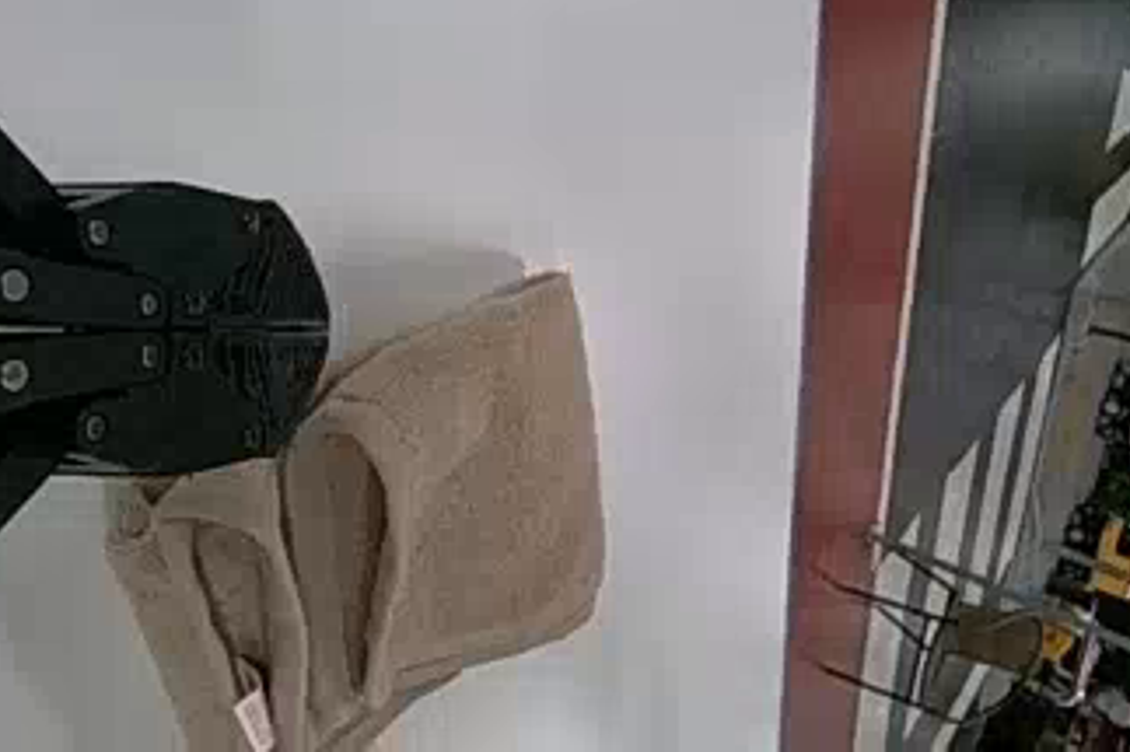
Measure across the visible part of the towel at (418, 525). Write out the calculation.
Actual span ≈ 19.5 cm
Edge pixels: (149, 645), (596, 446)
Span in pixels = √((596 − 149)² + (645 − 446)²) = 489 px
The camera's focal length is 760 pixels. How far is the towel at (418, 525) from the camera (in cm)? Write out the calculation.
Depth = focal length × actual span / span in pixels = 760 × 19.5 / 489 = 30.3 cm
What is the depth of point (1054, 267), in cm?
508.2
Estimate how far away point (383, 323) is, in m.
0.317
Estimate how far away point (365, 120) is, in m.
0.289
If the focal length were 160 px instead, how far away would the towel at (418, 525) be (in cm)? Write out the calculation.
Depth = focal length × actual span / span in pixels = 160 × 19.5 / 489 = 6.4 cm
